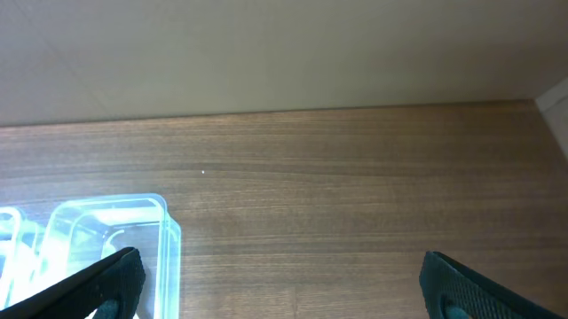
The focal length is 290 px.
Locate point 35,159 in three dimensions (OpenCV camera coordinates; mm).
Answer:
(-395, 3, 459)

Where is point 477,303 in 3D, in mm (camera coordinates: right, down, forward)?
(47, 35, 68)

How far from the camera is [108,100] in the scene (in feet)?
1.47

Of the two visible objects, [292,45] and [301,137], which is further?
[301,137]

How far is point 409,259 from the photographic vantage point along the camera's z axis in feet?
1.36

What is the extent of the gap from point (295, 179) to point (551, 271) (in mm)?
393

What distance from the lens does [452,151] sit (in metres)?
0.49

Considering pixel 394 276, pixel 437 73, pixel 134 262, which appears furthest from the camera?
pixel 437 73

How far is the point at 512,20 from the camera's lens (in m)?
0.37

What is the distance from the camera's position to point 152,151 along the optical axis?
0.47 metres

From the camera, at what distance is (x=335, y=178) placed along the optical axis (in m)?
0.46

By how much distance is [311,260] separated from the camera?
0.41 metres

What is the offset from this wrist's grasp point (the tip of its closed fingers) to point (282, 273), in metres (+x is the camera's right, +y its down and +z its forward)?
(0.002, 0.125, 0.305)

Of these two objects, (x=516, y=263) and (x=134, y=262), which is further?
(x=516, y=263)

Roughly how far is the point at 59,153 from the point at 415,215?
1.895 feet

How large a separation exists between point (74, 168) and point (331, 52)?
43.5 centimetres

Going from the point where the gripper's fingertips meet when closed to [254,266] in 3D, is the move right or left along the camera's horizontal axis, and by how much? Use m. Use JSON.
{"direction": "left", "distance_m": 0.038}

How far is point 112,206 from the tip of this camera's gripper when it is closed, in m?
0.33

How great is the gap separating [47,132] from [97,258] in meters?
0.24

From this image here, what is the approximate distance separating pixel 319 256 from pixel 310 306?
0.215 ft

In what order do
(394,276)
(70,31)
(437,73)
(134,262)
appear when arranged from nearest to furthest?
1. (134,262)
2. (70,31)
3. (394,276)
4. (437,73)

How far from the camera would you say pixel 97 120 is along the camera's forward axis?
491 millimetres

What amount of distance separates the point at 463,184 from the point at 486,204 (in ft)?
0.14

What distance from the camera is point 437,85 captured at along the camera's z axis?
48.2 cm

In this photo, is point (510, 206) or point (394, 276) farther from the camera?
point (510, 206)

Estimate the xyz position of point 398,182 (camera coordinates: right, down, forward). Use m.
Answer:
(0.188, 0.038, 0.464)

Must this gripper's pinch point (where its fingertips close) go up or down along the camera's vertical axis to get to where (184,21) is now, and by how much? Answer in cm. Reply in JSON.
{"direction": "up", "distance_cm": 19.3}
